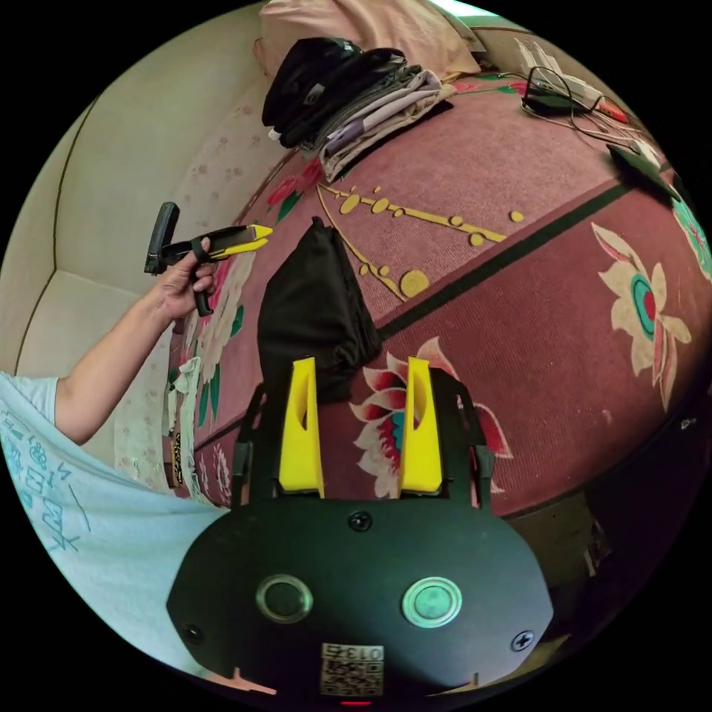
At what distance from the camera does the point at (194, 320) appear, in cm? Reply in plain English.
176.7cm or so.
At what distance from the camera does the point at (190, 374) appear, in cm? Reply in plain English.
110.3cm or so.
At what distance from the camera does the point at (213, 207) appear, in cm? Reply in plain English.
147.6cm or so.
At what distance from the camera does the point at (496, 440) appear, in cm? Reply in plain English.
17.2cm or so.
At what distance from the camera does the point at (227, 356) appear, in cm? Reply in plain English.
69.7cm or so.
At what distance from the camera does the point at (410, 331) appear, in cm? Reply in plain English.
25.9cm or so.
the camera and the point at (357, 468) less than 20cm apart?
No
